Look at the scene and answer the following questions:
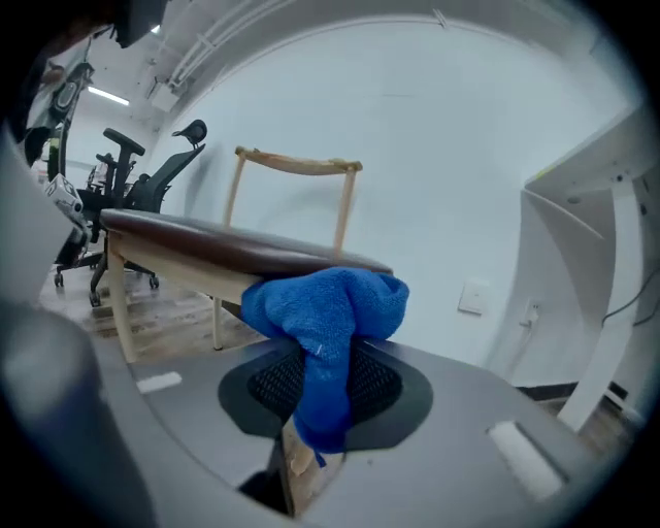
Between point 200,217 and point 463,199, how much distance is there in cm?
137.4

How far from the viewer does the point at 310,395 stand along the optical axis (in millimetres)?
80

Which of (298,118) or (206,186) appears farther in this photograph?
(206,186)

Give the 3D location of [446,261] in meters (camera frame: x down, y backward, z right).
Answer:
(0.000, -0.396, 0.338)

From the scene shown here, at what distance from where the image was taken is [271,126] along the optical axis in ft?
2.063

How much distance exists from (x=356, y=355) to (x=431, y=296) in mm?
436

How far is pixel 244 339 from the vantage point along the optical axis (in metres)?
0.549

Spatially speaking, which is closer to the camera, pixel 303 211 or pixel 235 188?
pixel 235 188

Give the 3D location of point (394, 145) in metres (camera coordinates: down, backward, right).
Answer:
(-0.394, -0.438, 0.218)

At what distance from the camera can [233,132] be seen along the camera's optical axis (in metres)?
0.756

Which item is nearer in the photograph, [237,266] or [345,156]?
[237,266]

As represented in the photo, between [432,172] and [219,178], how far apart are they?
1107 mm

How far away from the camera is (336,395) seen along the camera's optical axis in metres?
0.080

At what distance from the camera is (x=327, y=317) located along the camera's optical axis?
80 millimetres

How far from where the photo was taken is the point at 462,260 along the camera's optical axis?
37.7 cm

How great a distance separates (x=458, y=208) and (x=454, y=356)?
0.461 meters

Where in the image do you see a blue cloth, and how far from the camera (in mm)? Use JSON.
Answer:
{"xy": [333, 305], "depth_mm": 82}

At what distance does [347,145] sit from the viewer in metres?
0.496
